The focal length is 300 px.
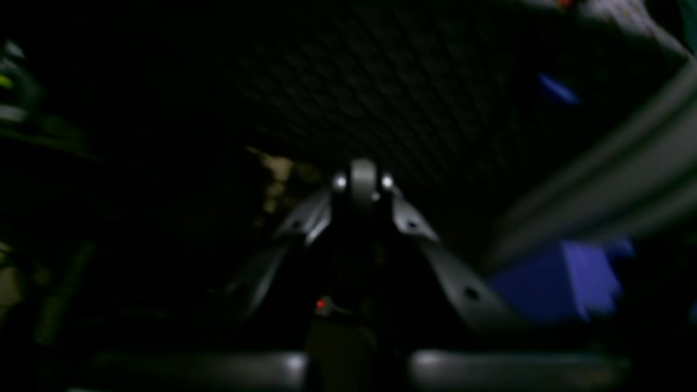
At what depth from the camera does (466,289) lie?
66mm

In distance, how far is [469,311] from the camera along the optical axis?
60 millimetres

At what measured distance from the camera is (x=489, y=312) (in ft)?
0.196

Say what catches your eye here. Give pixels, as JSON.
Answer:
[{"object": "blue block", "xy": [560, 278]}]
